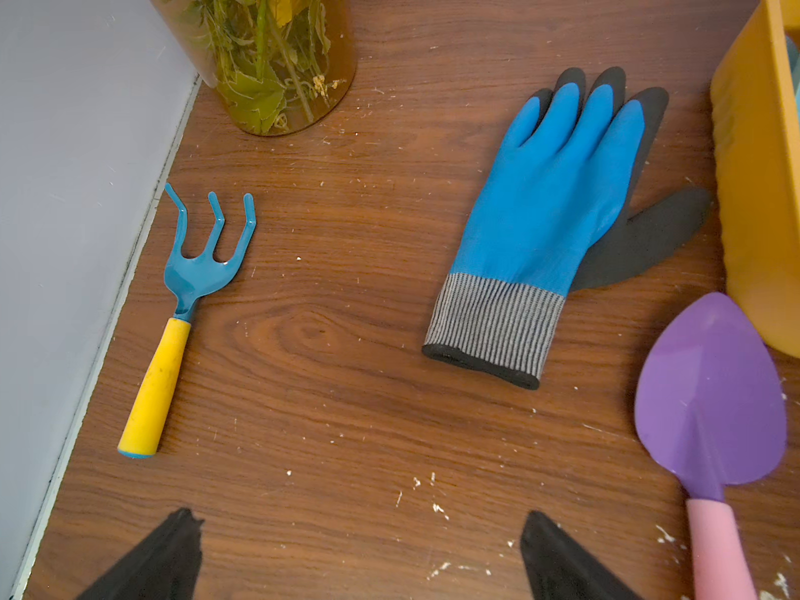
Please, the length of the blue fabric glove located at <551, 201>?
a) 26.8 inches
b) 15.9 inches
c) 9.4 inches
c) 9.4 inches

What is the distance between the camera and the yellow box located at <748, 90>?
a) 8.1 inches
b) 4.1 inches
a) 8.1 inches

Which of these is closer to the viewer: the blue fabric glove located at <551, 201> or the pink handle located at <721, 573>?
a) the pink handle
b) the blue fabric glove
a) the pink handle

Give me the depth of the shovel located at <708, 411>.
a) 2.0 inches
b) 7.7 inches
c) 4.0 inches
b) 7.7 inches

